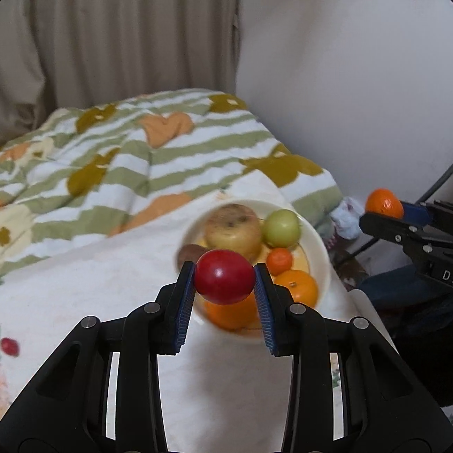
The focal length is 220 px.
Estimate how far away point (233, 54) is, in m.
1.003
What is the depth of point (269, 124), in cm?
103.8
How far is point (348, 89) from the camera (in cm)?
55.8
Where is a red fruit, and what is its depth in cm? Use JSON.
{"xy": [223, 276], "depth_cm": 10.1}
